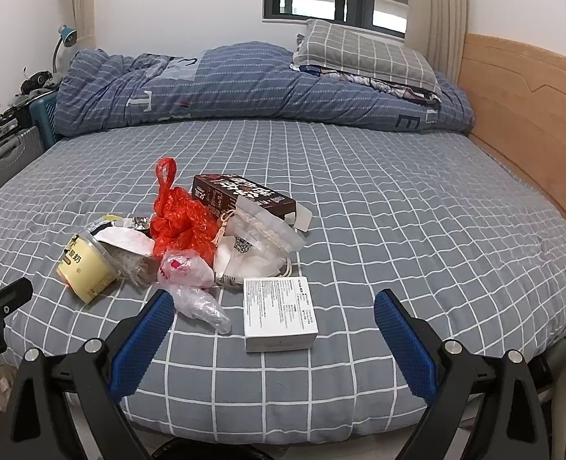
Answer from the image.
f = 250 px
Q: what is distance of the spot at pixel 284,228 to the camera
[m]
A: 0.307 m.
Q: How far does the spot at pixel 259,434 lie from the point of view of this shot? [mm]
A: 197 mm.
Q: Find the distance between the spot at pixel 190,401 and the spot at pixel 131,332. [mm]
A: 186 mm.
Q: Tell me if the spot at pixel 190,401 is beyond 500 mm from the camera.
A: No.
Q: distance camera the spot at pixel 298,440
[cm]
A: 20.3 cm.
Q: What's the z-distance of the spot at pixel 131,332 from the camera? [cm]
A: 7.5 cm.
